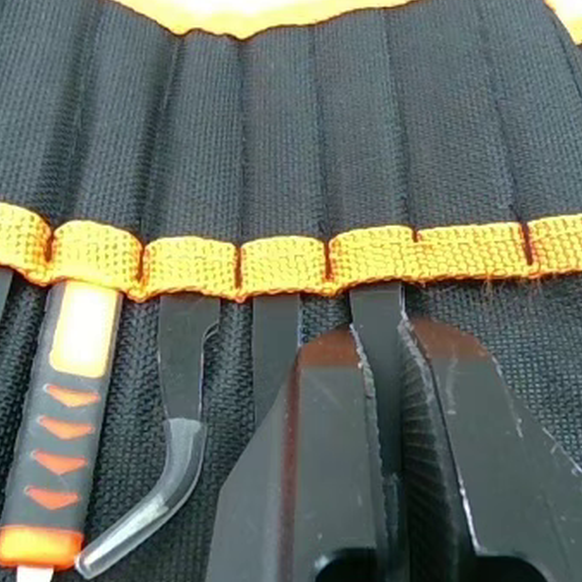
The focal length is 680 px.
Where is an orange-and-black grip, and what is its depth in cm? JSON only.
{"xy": [40, 532], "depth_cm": 8.1}
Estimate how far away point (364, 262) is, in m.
0.11
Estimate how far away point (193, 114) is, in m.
0.13
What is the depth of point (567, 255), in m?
0.11
